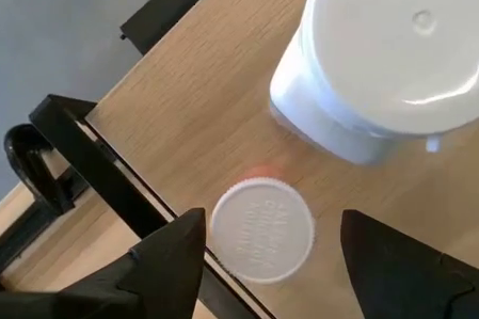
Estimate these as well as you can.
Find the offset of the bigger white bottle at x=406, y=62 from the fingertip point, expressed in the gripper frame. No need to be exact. 2 centimeters to the right, then 5 centimeters up, then 4 centimeters back
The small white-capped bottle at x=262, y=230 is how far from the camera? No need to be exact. 10 centimeters
